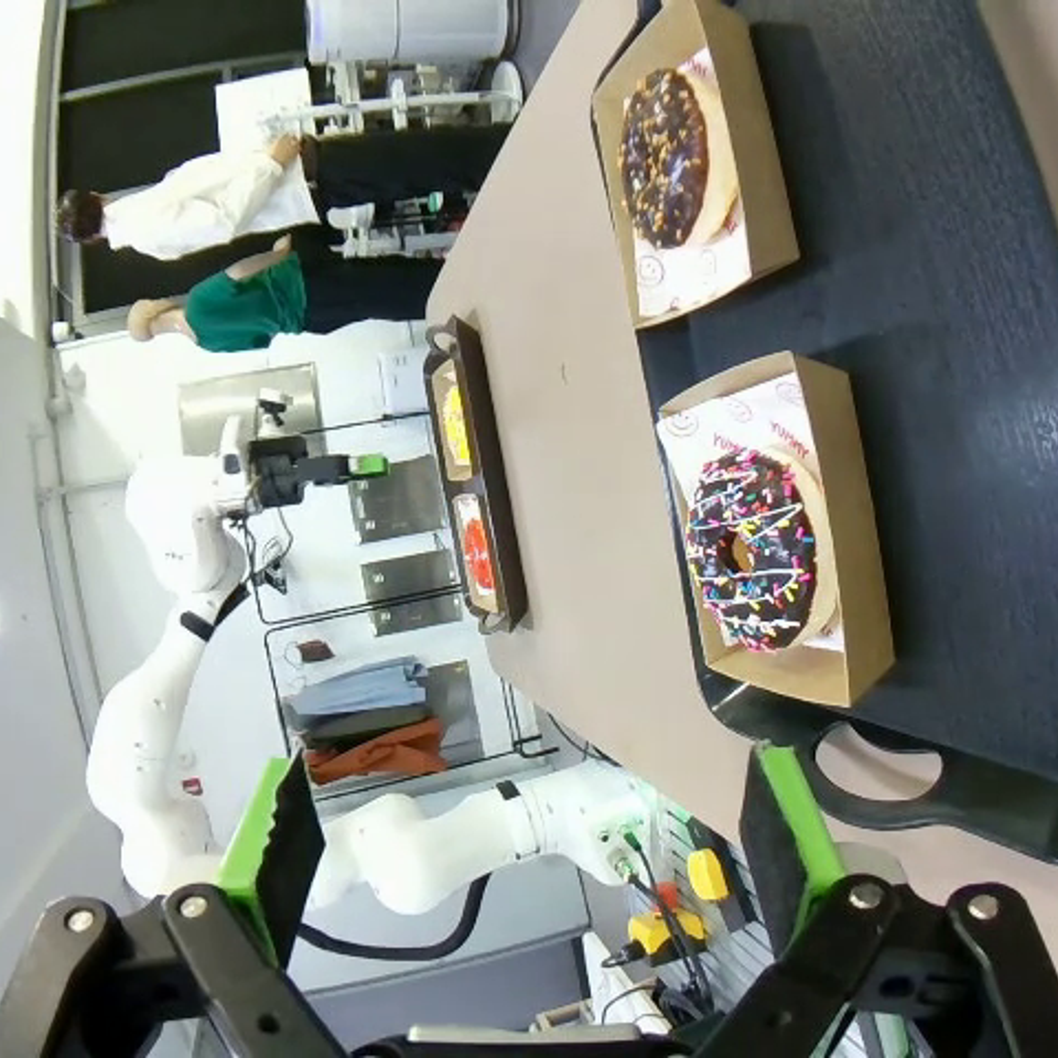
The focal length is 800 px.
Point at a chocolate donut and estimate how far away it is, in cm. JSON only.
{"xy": [752, 545], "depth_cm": 34.0}
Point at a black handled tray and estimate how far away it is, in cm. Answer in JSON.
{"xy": [929, 287], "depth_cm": 25.2}
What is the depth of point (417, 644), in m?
4.610
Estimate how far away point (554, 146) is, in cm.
56.7
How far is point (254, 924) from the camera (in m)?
0.094
